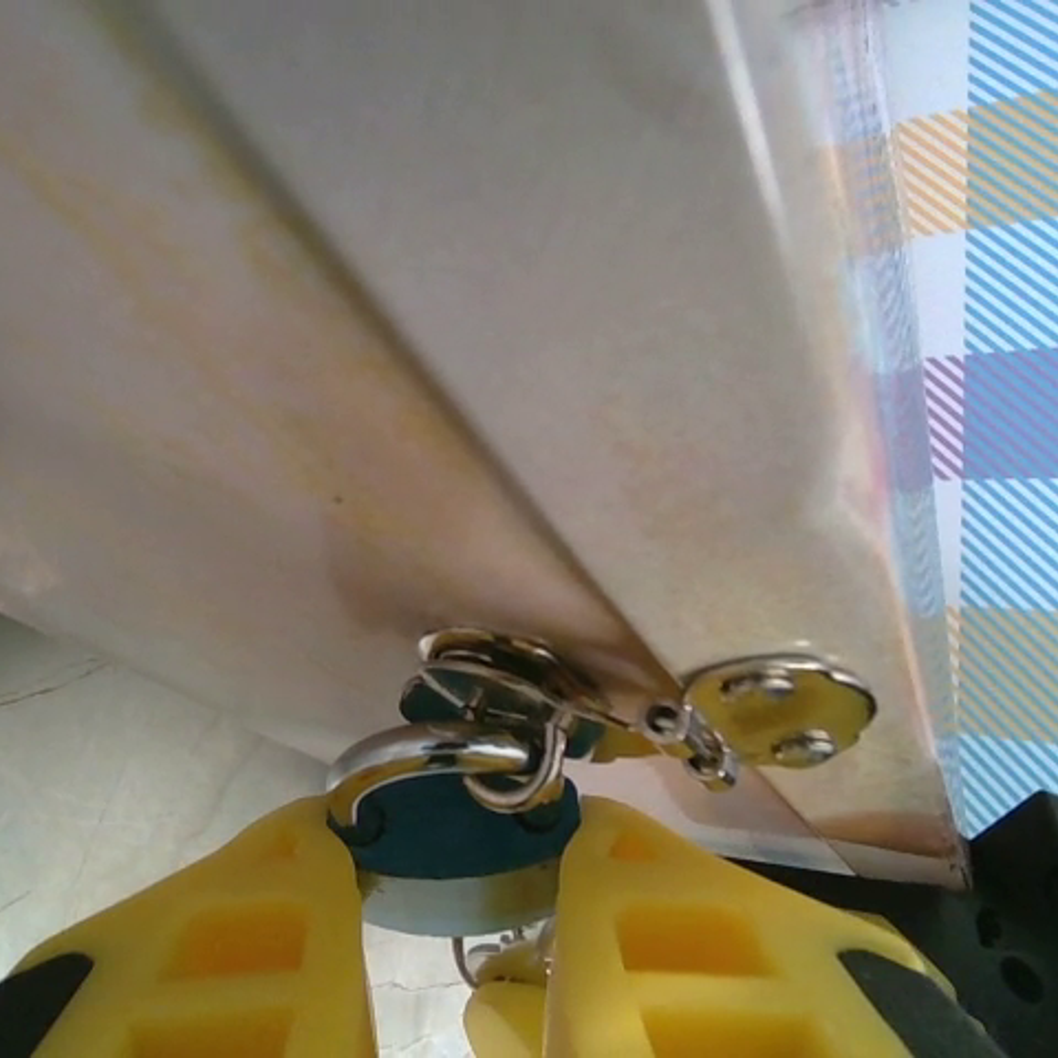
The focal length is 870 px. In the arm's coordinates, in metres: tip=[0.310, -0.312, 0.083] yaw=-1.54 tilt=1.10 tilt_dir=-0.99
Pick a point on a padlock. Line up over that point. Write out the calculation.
Padlock: pixel (450, 847)
Going straight down, the gripper lands at: (97, 785)
Error right in the picture ≈ -0.010 m (measured in the arm's xy plane; from this camera angle, the point appears right of the landing spot)
Error up in the picture ≈ 0.004 m
Picture right, in the arm's axes = (cos(yaw), sin(yaw)) = (cos(-1.54), sin(-1.54)) = (0.031, -1.000)
Picture up, in the arm's axes = (-sin(yaw), cos(yaw)) = (1.000, 0.031)
Move = error right * picture right + error up * picture up = -0.010 * (0.031, -1.000) + 0.004 * (1.000, 0.031) = (0.004, 0.010) m
Target = tip + move = (0.310, -0.312) + (0.004, 0.010) = (0.314, -0.302) m
Distance to move = sqrt(0.004^2 + 0.010^2) = 0.011 m
Already lined up (within 0.02 m)? 0.011 < 0.02, so yes
